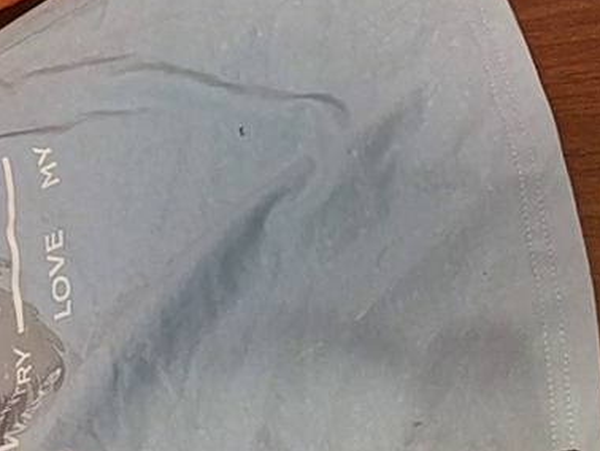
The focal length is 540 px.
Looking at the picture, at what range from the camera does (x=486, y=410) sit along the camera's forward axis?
0.17 meters

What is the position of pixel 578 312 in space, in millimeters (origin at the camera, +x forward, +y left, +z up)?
(170, -97, -31)

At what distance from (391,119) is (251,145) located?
59 mm

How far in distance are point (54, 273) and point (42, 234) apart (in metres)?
0.02

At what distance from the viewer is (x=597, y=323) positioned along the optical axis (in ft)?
0.55

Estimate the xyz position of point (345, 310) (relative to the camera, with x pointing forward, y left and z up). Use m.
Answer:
(0.196, -0.017, -0.031)

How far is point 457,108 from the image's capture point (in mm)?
199

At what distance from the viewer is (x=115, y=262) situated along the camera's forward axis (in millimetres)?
230

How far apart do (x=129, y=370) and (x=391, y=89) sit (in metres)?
0.16

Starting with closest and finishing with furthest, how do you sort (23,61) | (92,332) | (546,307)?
(546,307)
(92,332)
(23,61)

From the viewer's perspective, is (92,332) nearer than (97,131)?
Yes

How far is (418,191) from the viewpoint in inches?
7.77

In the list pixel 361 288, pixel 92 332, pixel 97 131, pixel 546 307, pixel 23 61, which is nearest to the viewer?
pixel 546 307

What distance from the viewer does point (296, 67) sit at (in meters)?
0.22

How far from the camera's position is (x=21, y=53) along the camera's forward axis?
0.928ft

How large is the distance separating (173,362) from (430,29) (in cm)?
17.3

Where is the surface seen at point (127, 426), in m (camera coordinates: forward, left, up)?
(0.208, 0.072, -0.084)

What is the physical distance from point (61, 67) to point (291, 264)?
0.17 meters

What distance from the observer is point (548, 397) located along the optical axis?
168 millimetres

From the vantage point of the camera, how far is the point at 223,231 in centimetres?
21.7

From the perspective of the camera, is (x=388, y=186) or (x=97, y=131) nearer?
(x=388, y=186)

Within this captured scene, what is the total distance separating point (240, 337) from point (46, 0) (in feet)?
0.79

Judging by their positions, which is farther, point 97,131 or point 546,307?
point 97,131
